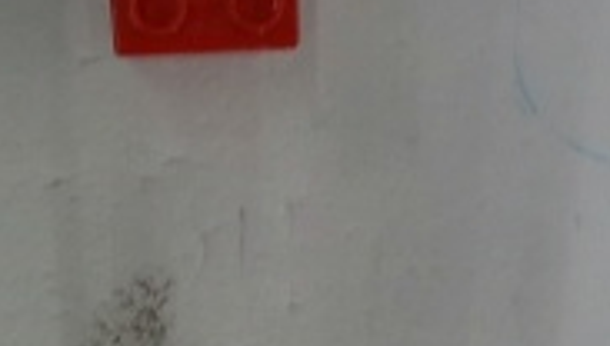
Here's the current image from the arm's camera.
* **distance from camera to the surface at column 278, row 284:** 17 centimetres
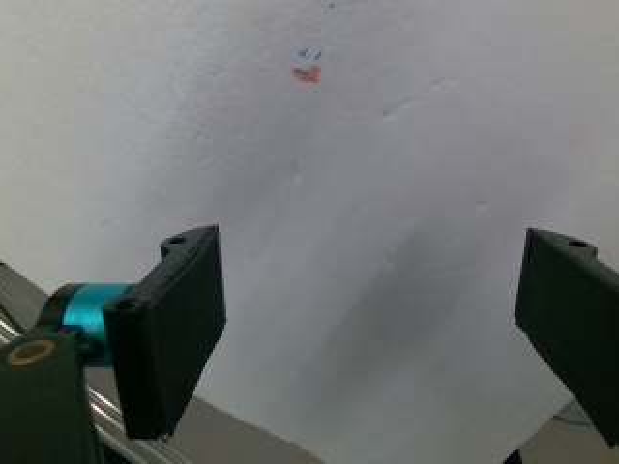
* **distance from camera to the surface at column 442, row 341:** 15 centimetres
